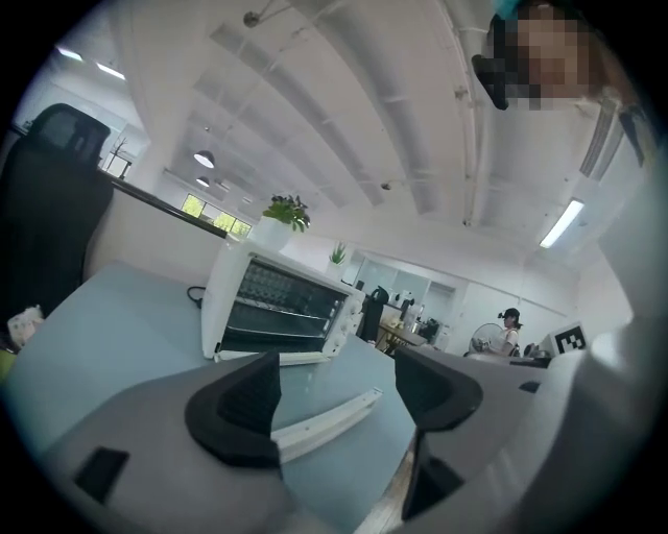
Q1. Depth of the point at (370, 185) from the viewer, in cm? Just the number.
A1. 369.2

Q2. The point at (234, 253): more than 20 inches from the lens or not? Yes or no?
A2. No

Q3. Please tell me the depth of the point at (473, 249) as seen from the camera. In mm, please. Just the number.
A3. 2808

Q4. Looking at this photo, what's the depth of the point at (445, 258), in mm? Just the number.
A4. 3125

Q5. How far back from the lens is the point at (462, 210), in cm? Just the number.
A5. 280.1

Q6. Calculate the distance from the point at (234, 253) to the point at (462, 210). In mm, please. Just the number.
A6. 4115

